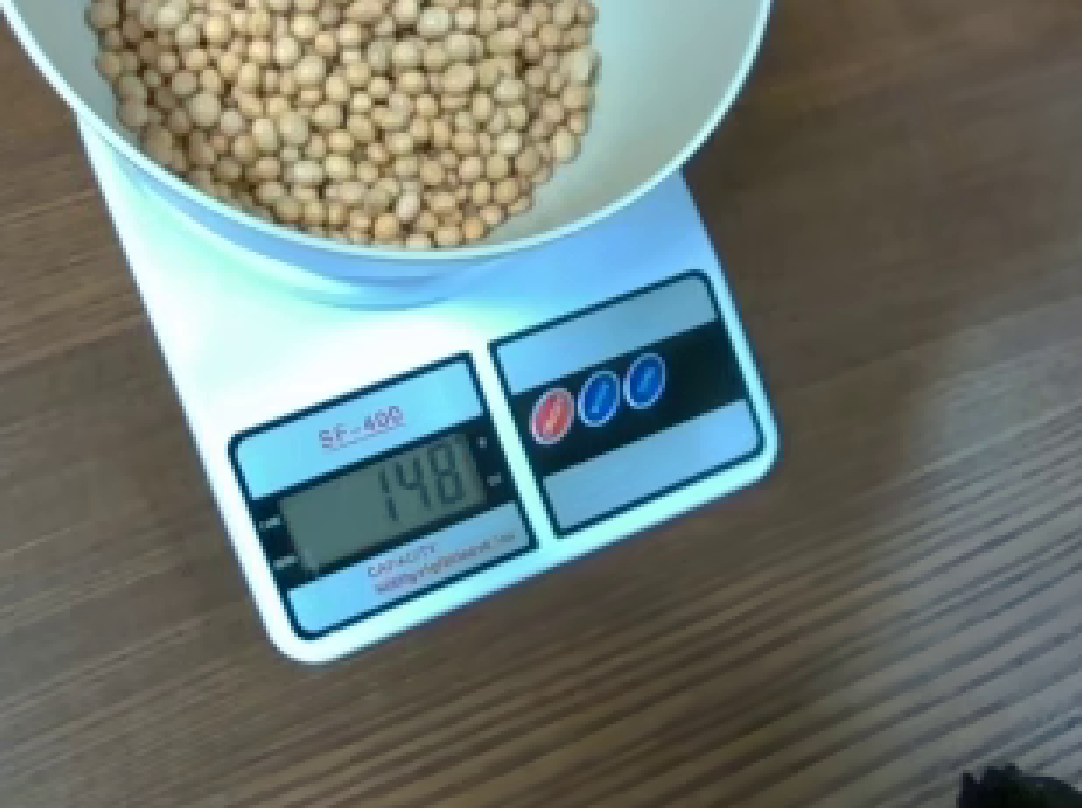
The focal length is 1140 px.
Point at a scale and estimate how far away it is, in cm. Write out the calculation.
Location: (456, 435)
Edge pixels: (184, 404), (700, 215)
Apparent size = √((700 - 184)² + (404 - 215)²) = 550 px
True size ≈ 15.0 cm
Distance = focal length × true size / apparent size = 1140 × 15.0 / 550 = 31.1 cm
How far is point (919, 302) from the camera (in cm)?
35.6
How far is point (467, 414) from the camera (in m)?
0.300
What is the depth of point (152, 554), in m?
0.297
